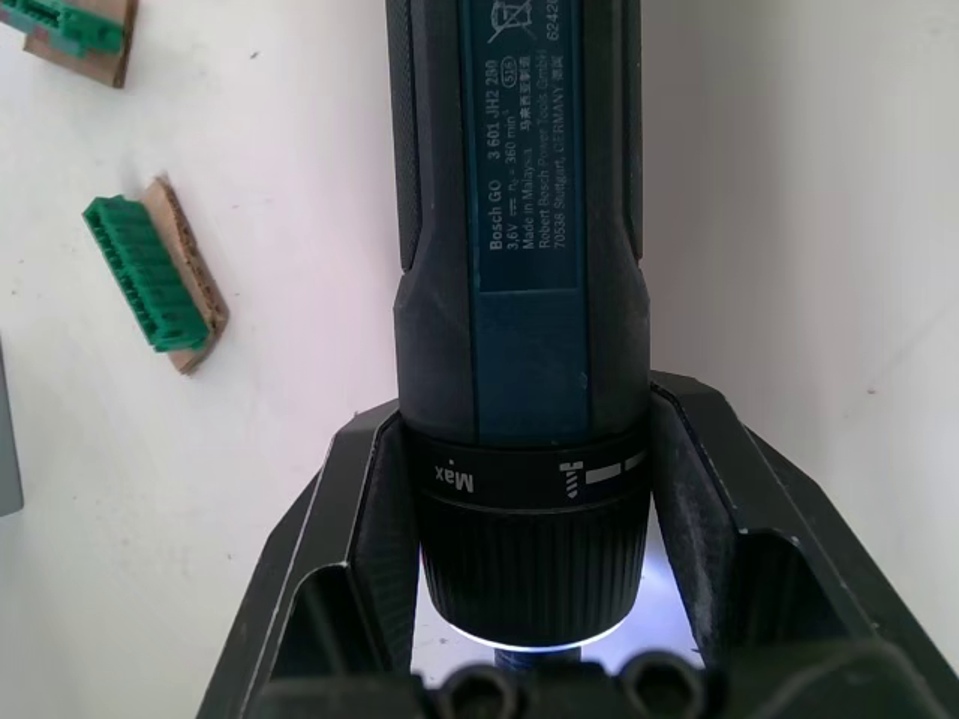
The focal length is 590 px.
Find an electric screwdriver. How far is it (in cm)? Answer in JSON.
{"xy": [520, 310], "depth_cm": 7.4}
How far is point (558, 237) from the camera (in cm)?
7.2
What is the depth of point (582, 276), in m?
0.073
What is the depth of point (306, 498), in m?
0.074
